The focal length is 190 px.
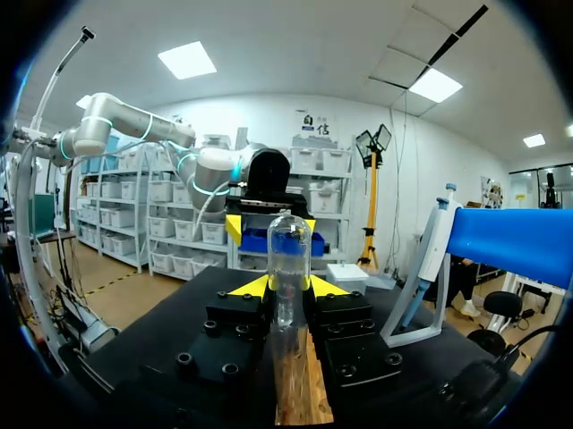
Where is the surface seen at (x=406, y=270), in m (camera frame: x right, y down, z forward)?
(1.729, 0.910, 2.310)

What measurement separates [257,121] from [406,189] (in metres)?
2.293

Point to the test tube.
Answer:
[288,259]

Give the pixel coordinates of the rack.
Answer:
[291, 397]

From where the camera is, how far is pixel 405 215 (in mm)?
2315

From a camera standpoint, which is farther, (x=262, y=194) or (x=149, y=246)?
(x=149, y=246)

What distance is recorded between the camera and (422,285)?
202 mm

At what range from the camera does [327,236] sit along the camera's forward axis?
2356mm

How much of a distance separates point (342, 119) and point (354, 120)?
0.608ft

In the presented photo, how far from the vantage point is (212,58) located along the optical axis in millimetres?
1533

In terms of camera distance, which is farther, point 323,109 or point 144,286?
point 323,109

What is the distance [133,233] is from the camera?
6.077 feet

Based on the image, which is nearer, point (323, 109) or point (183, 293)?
point (183, 293)

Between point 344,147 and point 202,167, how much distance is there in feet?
7.351

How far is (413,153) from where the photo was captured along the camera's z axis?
7.628 ft

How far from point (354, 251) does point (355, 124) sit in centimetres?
172.7

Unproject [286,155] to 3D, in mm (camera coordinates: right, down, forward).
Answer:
(-35, -564, 1918)

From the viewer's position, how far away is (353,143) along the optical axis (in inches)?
72.92

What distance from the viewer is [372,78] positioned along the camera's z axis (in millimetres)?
1746
